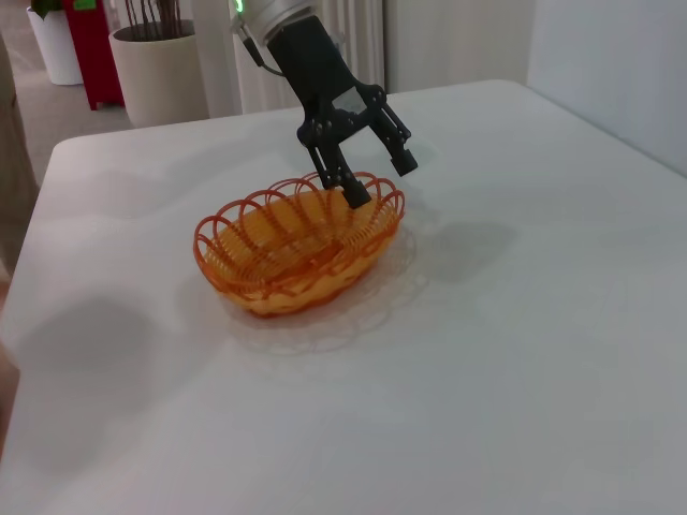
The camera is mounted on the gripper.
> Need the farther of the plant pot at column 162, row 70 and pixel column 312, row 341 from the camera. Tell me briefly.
The plant pot at column 162, row 70 sits farther back.
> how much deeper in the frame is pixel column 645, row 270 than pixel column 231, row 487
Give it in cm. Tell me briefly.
14.2 centimeters behind.
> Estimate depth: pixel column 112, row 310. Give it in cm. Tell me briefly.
Its depth is about 46.8 centimeters.
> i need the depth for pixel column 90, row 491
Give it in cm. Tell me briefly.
The depth is 33.2 centimeters.
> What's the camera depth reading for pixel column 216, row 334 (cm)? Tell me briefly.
I'd estimate 43.7 centimeters.
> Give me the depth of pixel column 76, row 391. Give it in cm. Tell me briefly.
39.8 centimeters or so.
